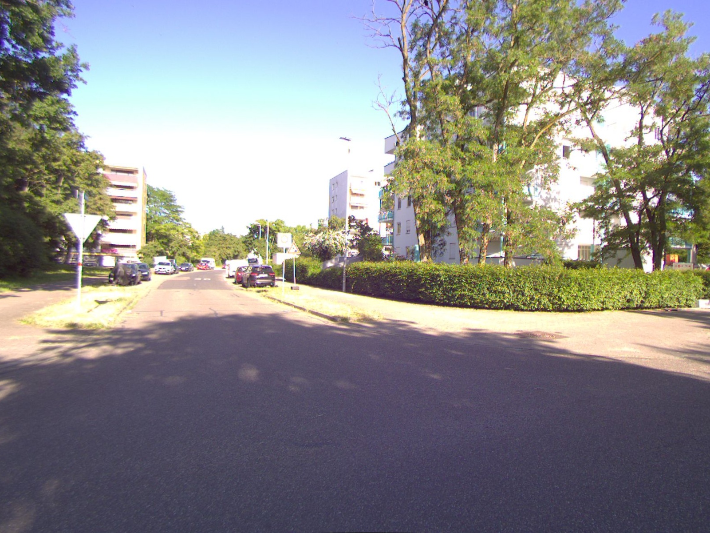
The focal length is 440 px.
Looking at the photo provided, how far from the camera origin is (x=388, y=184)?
819 inches

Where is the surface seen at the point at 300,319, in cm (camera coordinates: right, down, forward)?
(-159, 148, 1283)

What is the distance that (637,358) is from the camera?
802 centimetres

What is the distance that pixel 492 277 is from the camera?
50.9 ft

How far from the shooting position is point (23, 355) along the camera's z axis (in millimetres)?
7525

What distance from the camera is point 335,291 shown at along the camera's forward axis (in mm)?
23009

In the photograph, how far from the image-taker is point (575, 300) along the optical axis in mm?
15254

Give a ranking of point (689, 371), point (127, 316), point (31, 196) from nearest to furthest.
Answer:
point (689, 371), point (127, 316), point (31, 196)

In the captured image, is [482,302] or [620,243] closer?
[482,302]

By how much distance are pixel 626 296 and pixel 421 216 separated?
9698mm

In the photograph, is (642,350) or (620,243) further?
(620,243)

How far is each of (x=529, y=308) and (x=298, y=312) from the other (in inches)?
325

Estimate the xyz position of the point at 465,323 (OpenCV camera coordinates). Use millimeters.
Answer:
(3149, 1549, 12283)

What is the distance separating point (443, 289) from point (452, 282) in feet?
1.88

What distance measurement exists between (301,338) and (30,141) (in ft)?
42.3

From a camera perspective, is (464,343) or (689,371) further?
(464,343)

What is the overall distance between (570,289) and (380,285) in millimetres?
8965

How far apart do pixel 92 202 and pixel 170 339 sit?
34479mm

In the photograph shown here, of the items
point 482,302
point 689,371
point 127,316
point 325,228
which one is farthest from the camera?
point 325,228

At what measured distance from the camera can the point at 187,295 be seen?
1994 centimetres

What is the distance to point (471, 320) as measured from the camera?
42.0ft

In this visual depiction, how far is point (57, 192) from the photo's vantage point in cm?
3824

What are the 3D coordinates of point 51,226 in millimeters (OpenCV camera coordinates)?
(-26451, -3320, 39135)
